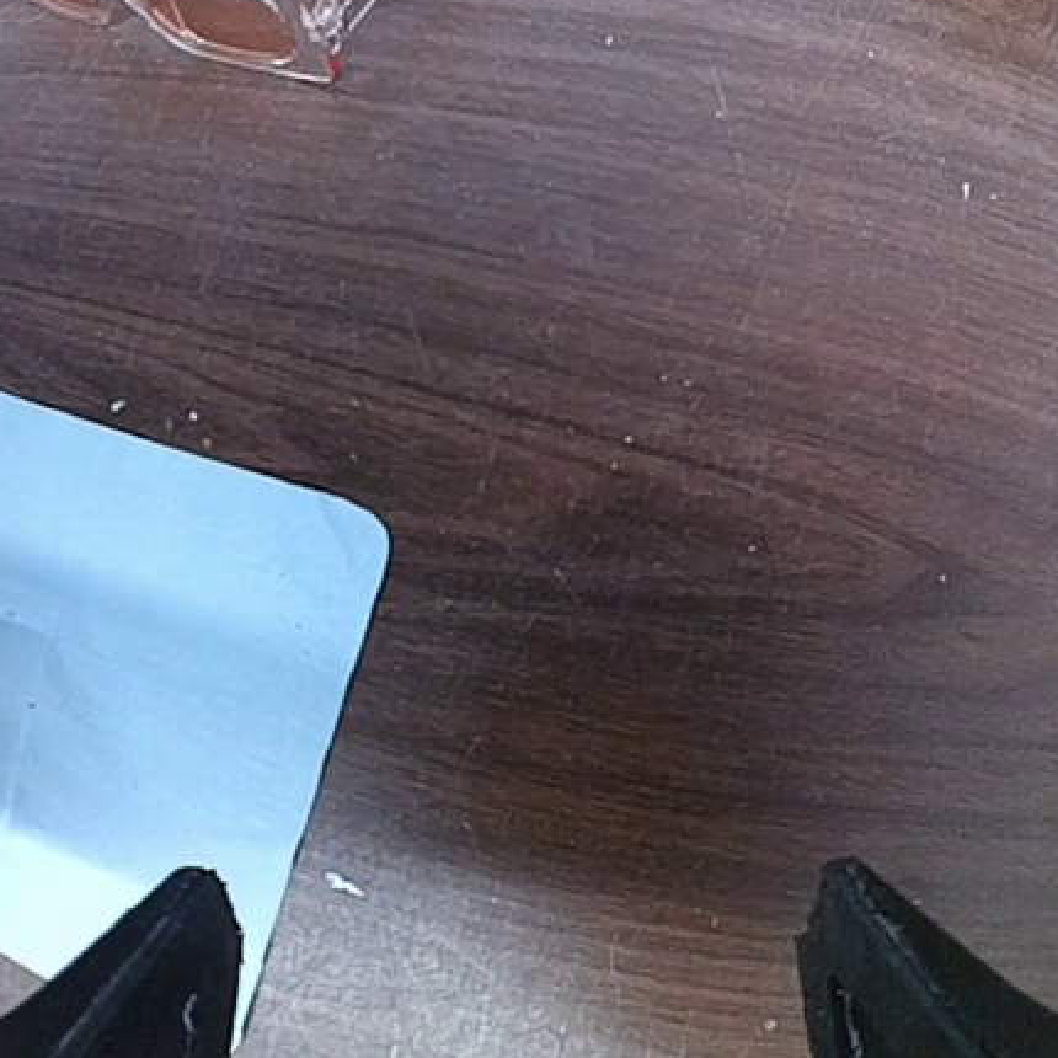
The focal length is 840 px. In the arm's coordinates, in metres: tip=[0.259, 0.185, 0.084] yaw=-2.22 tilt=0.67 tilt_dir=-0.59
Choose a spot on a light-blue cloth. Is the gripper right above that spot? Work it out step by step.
Light-blue cloth: at (116, 628)
Spot straight below the gripper: (535, 819)
Gap right in the image ≈ -0.096 m
Gap up in the image ≈ 0.041 m
Image right, in the arm's axes = (cos(yaw), sin(yaw)) = (cos(-2.22), sin(-2.22)) = (-0.605, -0.797)
Image up, in the arm's axes = (-sin(yaw), cos(yaw)) = (0.797, -0.605)
Move = gap right × image right + gap up × image up = -0.096 × (-0.605, -0.797) + 0.041 × (0.797, -0.605) = (0.091, 0.052) m
New position = tip + move = (0.259, 0.185) + (0.091, 0.052) = (0.350, 0.237) m
Distance to move = √(0.091² + 0.052²) = 0.105 m
Lined up (within 0.02 m)? 0.105 ≥ 0.02, so no
